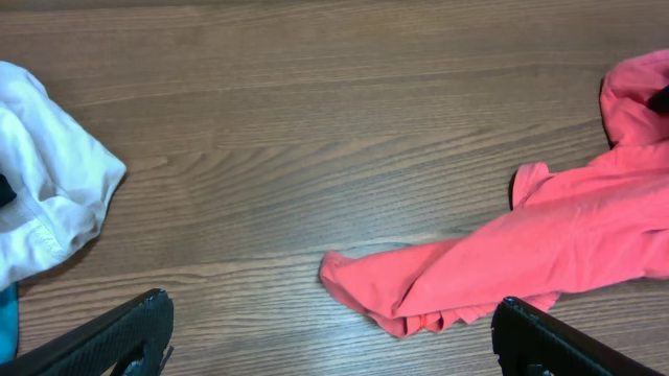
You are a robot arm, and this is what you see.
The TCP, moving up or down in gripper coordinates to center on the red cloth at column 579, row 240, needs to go 0.109 m down.
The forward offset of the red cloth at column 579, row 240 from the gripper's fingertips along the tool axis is 0.189 m.
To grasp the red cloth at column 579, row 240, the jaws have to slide right.
